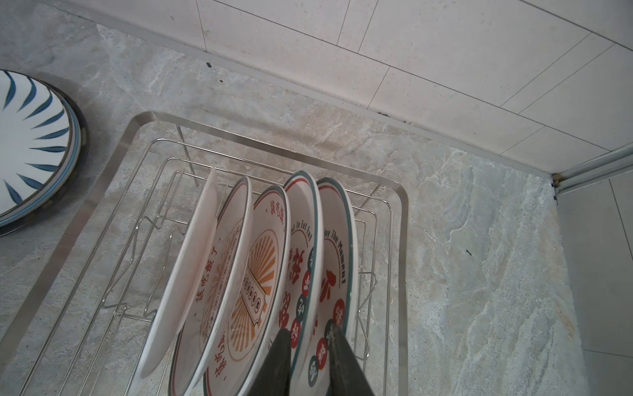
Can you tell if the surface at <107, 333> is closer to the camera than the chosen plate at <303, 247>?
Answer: nope
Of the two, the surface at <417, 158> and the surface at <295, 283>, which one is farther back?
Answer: the surface at <417, 158>
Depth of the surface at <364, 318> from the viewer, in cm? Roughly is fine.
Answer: 32 cm
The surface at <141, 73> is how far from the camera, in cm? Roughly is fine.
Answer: 37 cm
